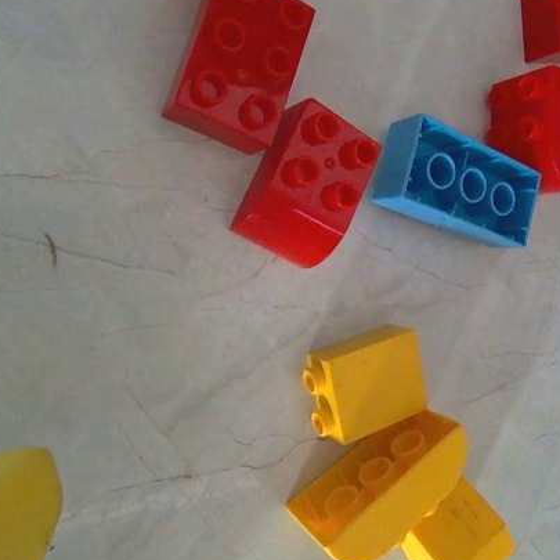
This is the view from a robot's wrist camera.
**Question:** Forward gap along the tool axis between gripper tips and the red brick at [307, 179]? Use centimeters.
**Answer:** Estimated 9.9 cm.

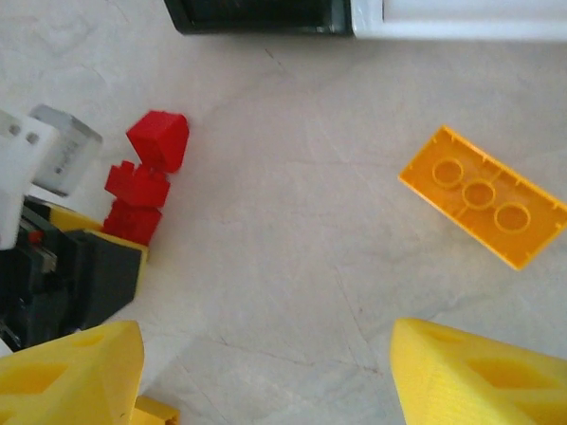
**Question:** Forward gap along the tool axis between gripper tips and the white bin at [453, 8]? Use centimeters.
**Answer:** Estimated 11.0 cm.

